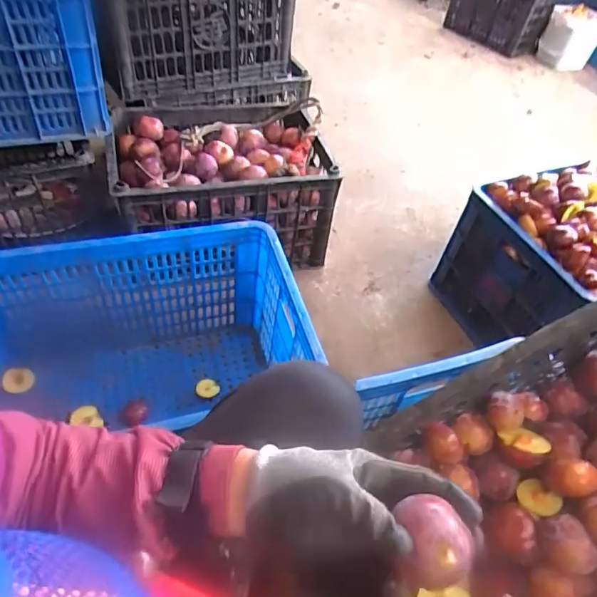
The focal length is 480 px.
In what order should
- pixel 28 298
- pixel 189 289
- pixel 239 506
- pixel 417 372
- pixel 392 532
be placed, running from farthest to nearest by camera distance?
pixel 189 289, pixel 28 298, pixel 417 372, pixel 239 506, pixel 392 532

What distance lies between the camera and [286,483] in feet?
1.066

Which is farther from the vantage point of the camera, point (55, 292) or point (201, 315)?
point (201, 315)

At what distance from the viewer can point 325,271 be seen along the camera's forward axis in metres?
1.261

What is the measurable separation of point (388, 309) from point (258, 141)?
1.780ft

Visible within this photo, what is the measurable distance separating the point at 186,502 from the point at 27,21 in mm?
855

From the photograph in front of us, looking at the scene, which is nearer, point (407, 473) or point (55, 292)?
point (407, 473)

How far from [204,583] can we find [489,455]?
1.208ft

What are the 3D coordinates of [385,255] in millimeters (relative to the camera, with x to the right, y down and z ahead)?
(230, -113, 1252)

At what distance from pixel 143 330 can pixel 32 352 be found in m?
0.209

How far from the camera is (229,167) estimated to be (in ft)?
3.621

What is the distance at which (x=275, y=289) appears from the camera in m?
0.868

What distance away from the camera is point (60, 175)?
37.81 inches

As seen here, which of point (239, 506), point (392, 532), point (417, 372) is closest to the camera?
point (392, 532)

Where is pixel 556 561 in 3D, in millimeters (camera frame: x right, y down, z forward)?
(258, 263, 476)

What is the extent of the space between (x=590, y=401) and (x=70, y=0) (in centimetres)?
97.3

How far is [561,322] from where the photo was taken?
0.570 metres

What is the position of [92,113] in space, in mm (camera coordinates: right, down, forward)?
(-417, -375, 966)

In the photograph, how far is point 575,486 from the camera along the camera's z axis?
52.2cm

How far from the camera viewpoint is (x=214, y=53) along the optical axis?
3.825ft

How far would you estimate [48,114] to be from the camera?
92.0cm

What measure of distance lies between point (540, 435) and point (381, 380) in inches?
8.34
